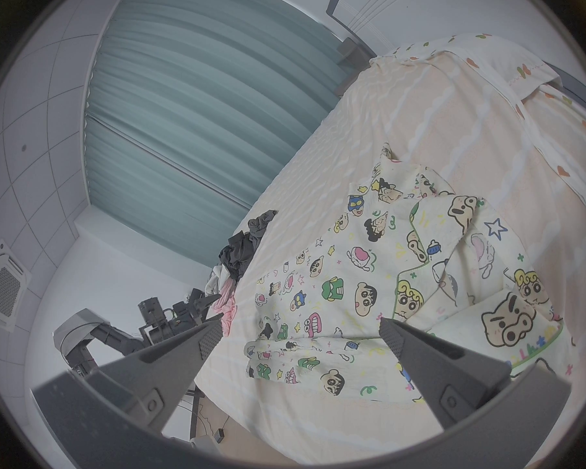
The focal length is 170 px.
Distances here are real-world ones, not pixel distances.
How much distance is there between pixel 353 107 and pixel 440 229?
1.721ft

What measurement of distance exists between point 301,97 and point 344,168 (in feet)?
3.615

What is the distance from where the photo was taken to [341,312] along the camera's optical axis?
0.253 meters

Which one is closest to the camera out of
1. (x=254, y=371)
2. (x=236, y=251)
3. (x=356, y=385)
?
(x=356, y=385)

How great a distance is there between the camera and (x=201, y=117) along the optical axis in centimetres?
117.5

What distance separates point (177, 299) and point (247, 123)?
2.584 metres

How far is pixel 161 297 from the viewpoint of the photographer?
6.758 ft

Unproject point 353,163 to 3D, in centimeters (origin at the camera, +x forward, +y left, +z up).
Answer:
(41.7, -16.1, 19.1)

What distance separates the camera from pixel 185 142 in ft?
4.327

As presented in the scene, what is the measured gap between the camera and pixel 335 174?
1.622ft

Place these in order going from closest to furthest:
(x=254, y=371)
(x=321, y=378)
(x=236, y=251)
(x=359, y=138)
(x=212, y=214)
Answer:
(x=321, y=378)
(x=254, y=371)
(x=359, y=138)
(x=236, y=251)
(x=212, y=214)

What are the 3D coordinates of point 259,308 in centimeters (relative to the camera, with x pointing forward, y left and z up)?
(45.7, 9.8, -21.4)

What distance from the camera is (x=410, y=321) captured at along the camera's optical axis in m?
0.159

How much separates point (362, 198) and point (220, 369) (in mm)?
798

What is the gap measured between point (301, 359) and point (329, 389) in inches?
3.43

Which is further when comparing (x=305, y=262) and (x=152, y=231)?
(x=152, y=231)

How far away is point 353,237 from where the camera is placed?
30.4cm

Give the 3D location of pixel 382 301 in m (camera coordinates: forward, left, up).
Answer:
(0.207, -0.125, -0.093)

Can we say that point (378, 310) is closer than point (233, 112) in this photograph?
Yes

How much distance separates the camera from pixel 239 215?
76.21 inches

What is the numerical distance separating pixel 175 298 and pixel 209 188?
1.822m

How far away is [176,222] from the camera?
2.013m

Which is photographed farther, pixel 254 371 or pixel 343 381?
pixel 254 371
